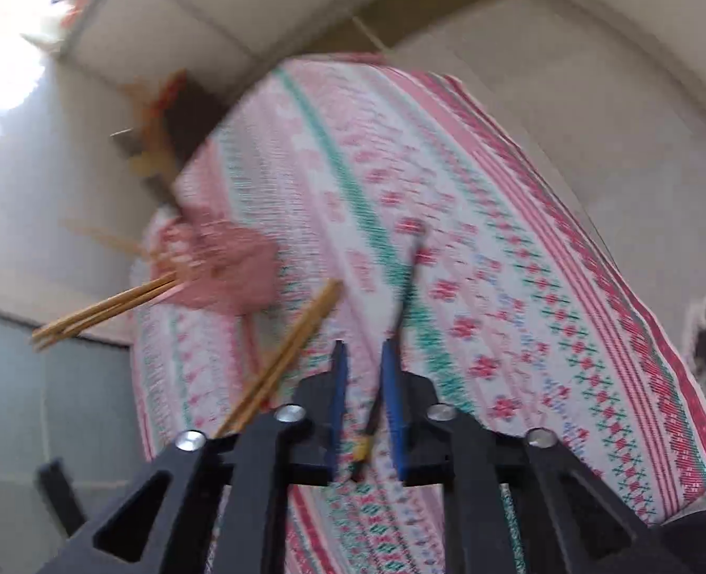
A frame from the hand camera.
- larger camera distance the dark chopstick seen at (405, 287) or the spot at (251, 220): the spot at (251, 220)
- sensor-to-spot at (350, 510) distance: 20.9 centimetres
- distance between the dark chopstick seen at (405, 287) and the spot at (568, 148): 42.0 centimetres
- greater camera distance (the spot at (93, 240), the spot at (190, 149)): the spot at (190, 149)
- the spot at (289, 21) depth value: 79.8 centimetres
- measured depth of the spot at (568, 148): 40.4 centimetres
